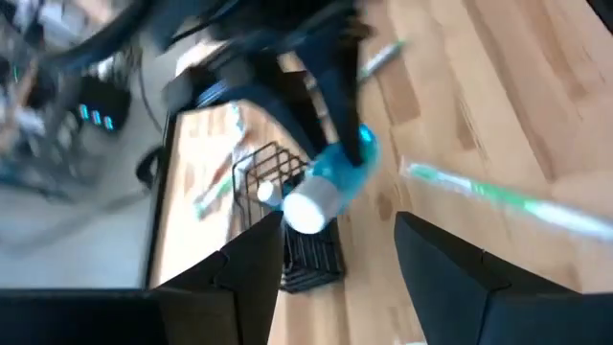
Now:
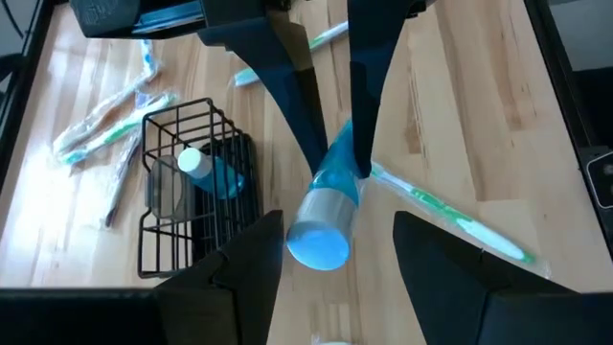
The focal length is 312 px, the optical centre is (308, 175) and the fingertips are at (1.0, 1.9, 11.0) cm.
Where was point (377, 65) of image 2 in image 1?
[330, 84]
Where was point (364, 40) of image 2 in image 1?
[317, 69]
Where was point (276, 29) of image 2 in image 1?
[269, 77]
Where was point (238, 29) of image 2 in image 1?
[245, 86]
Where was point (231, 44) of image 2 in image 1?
[247, 94]
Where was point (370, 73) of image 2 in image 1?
[326, 90]
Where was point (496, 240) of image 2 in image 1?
[575, 220]
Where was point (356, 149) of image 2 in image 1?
[344, 145]
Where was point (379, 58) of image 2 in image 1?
[330, 79]
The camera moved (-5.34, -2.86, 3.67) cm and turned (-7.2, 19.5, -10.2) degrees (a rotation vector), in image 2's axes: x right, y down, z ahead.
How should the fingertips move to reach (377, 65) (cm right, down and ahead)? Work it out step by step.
Same point in image 1: (330, 84)
Lens distortion: small
With the camera's turn undone = (330, 84) rotated by (7.2, -19.5, 10.2) degrees = (242, 32)
Shift in x = 242 - 377 = -135 px
Pixels from centre = 242 - 308 = -66 px
Depth = (focal length * move right - pixels from centre * move ahead) / shift = (312 * (-5.34) - (-66) * 3.67) / (-135) = (-1666.08 - (-242.22)) / (-135) = -1423.86 / (-135) = 10.5 cm
Right of the camera = (x - centre x) * depth / focal length = (377 - 308) * 10.5 / 312 = 2.3 cm
Down from the camera = (y - centre y) * depth / focal length = (65 - 175) * 10.5 / 312 = -3.7 cm
Offset = (right, down, depth) - fingertips = (2.3, -3.7, 10.5) - (1.0, 1.9, 11.0) = (1.3, -5.6, -0.5) cm
If I closed now, would that point be between the fingertips? no
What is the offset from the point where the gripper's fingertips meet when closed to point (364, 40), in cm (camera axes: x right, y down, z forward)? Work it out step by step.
Same point in image 1: (317, 69)
Lens distortion: small
With the camera's turn undone = (317, 69) rotated by (7.2, -19.5, 10.2) degrees = (230, 11)
Shift in x = 230 - 364 = -134 px
Pixels from centre = 230 - 308 = -78 px
Depth = (focal length * move right - pixels from centre * move ahead) / shift = (312 * (-5.34) - (-78) * 3.67) / (-134) = (-1666.08 - (-286.26)) / (-134) = -1379.82 / (-134) = 10.3 cm
Right of the camera = (x - centre x) * depth / focal length = (364 - 308) * 10.3 / 312 = 1.8 cm
Down from the camera = (y - centre y) * depth / focal length = (40 - 175) * 10.3 / 312 = -4.5 cm
Offset = (right, down, depth) - fingertips = (1.8, -4.5, 10.3) - (1.0, 1.9, 11.0) = (0.8, -6.4, -0.7) cm
If I closed now, would that point be between the fingertips? no
